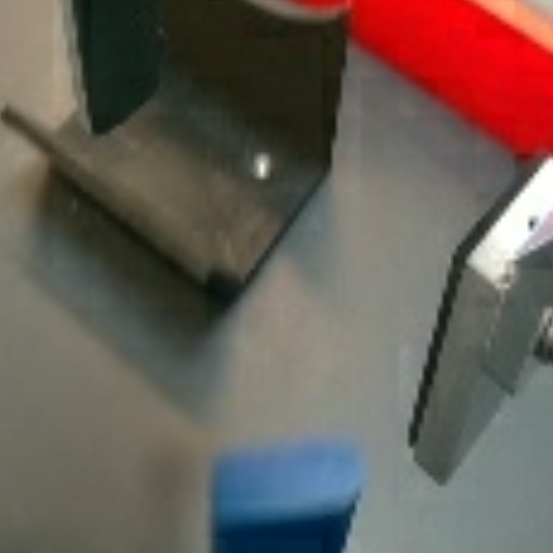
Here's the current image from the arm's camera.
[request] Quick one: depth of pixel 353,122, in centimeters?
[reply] Roughly 41.3 cm.
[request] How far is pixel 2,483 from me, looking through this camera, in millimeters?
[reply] The camera is 293 mm from pixel 2,483.
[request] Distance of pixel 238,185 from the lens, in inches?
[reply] The camera is 14.7 in from pixel 238,185.
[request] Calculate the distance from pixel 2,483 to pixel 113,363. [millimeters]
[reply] 61 mm
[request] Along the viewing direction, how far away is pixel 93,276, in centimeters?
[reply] 34.8 cm from the camera.
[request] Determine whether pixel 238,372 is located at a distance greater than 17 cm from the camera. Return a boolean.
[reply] True
